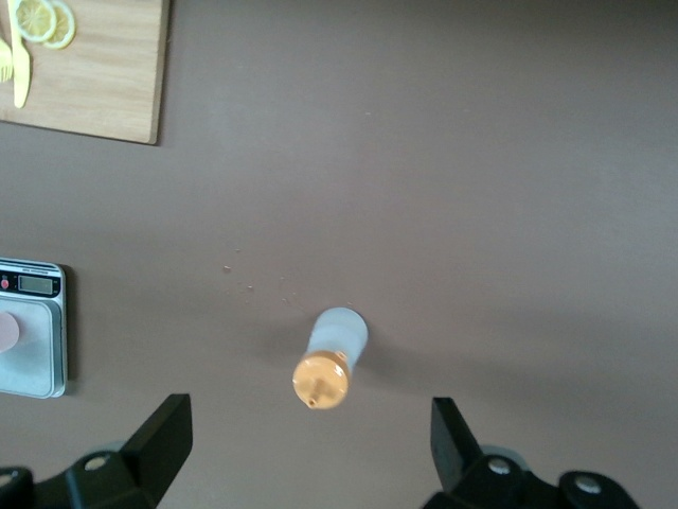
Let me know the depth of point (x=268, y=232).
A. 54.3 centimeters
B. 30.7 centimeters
A
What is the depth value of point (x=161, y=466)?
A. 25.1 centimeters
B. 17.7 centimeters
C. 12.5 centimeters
C
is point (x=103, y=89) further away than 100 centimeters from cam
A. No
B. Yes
A
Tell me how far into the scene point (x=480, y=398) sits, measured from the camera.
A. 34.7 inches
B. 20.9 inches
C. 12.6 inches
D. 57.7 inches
B
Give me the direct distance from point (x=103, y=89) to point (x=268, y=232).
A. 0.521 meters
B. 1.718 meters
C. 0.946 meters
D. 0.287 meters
D
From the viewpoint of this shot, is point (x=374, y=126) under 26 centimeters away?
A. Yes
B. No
B
